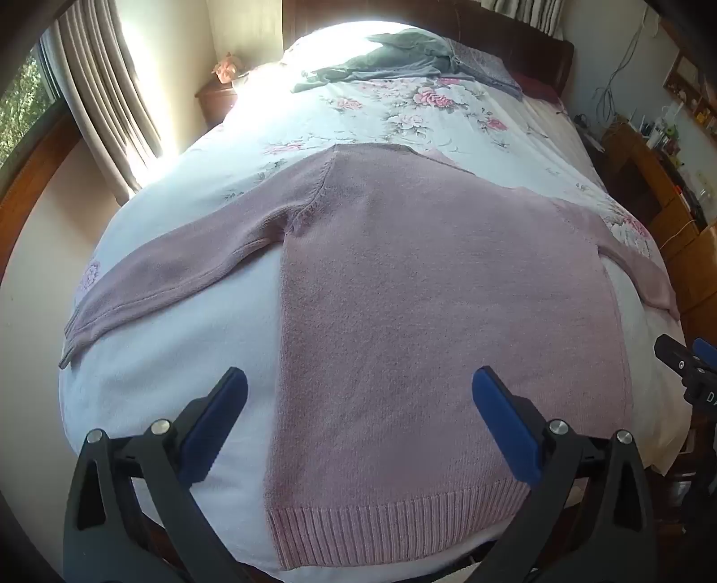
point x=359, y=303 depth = 0.273 metres
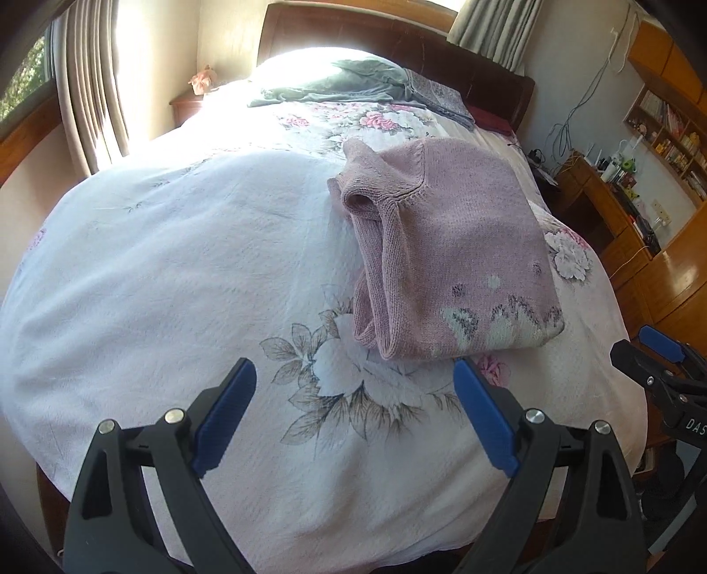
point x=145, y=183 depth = 0.360 metres
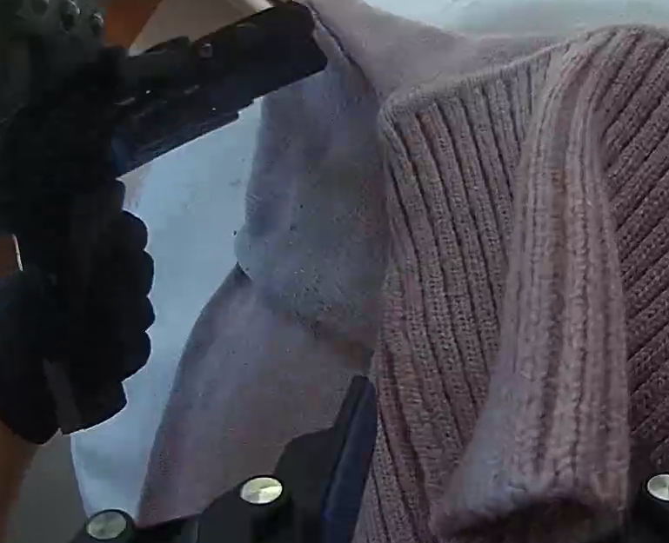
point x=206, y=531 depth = 0.070 metres
